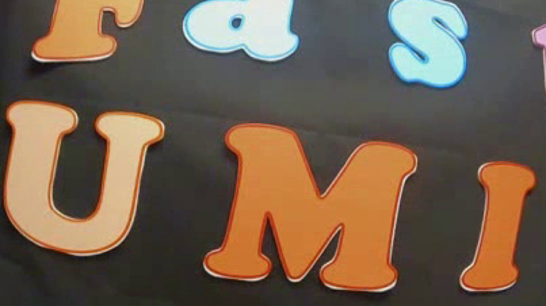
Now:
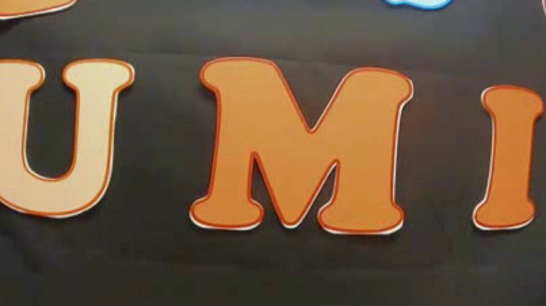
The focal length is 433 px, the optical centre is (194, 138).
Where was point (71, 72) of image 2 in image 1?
[103, 122]
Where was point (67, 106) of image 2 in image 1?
[96, 153]
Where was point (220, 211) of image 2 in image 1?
[231, 263]
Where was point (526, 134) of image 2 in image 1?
[516, 206]
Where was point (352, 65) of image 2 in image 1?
[364, 138]
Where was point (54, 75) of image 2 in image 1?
[87, 122]
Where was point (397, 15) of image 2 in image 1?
[409, 92]
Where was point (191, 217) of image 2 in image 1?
[204, 266]
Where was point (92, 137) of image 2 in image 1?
[119, 185]
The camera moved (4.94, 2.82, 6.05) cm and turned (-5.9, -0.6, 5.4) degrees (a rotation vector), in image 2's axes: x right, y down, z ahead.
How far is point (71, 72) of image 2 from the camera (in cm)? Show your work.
Match in image 1: (103, 122)
Lens distortion: too large to triangulate
Depth by eye ≈ 73.9 cm
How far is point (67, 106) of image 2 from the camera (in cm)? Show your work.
Match in image 1: (96, 153)
Lens distortion: too large to triangulate
Depth by eye ≈ 73.3 cm
